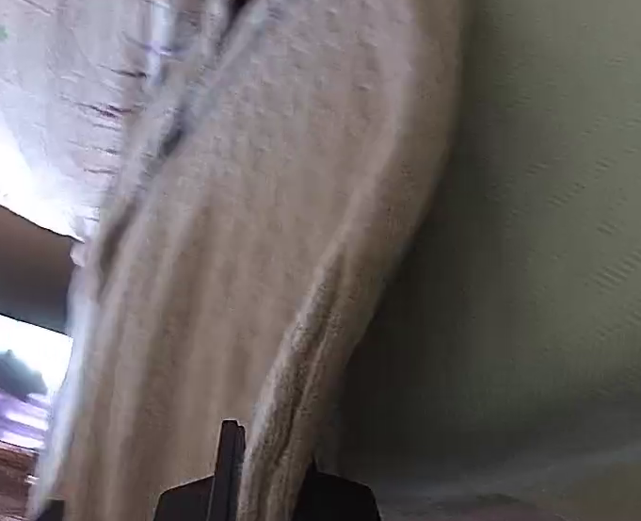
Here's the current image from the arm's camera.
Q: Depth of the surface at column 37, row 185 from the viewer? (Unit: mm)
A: About 691 mm from the camera.
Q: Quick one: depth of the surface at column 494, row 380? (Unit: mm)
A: About 113 mm.
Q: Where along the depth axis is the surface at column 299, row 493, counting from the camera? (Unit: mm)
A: Somewhere near 96 mm.
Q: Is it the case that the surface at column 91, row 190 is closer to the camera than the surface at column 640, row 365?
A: no
